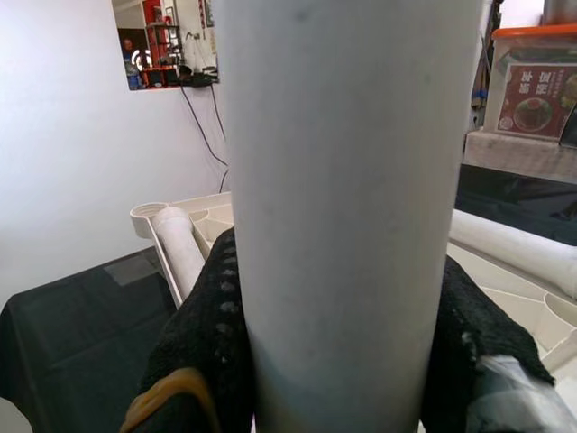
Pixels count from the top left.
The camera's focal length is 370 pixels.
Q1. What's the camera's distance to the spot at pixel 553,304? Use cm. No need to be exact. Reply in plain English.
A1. The depth is 29 cm.

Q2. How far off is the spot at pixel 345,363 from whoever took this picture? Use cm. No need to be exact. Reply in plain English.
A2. Estimated at 5 cm.

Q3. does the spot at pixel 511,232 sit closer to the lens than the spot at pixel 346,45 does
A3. No

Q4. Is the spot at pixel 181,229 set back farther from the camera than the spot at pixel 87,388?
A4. Yes

